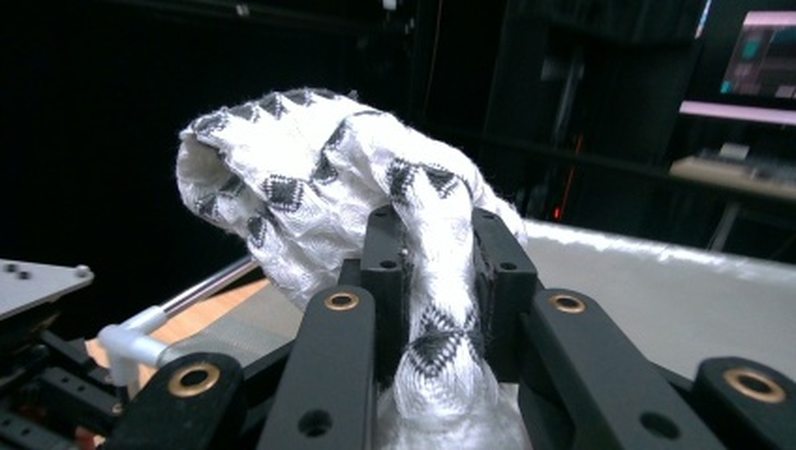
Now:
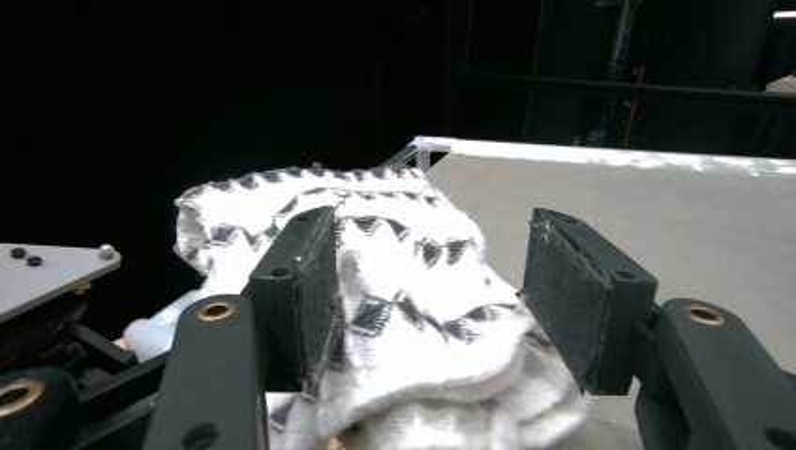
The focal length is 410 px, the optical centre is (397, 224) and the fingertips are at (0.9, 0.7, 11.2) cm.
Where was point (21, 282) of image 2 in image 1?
[11, 291]
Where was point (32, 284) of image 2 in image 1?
[21, 293]
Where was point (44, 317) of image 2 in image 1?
[27, 320]
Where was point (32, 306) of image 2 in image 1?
[21, 311]
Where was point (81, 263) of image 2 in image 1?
[60, 279]
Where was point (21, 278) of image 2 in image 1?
[11, 288]
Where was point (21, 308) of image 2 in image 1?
[13, 311]
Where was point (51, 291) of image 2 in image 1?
[36, 300]
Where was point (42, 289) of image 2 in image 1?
[29, 298]
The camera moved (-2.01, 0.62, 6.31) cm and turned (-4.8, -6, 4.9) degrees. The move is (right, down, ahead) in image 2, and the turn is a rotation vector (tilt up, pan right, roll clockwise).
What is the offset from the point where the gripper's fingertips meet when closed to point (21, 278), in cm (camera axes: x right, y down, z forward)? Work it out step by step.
Same point in image 1: (11, 288)
Lens distortion: small
Without the rotation = (11, 288) rotated by (4.8, 6, -4.9) degrees = (93, 277)
Parallax in x = 93 − 21 = 72 px
Pixels from centre = 93 − 397 = -304 px
Depth = (focal length × move right − pixels from centre × move ahead) / parallax = (410 × (-2.01) − (-304) × 6.31) / 72 = (-824.1 − (-1918.24)) / 72 = 1094.14 / 72 = 15.2 cm
Right of the camera ≈ -14.1 cm
Down from the camera ≈ 2.0 cm
From the fingertips = (right, down, depth) − fingertips = (-14.1, 2.0, 15.2) − (0.9, 0.7, 11.2) = (-15.0, 1.3, 4.0) cm
Would closing now pinch that exact spot? no
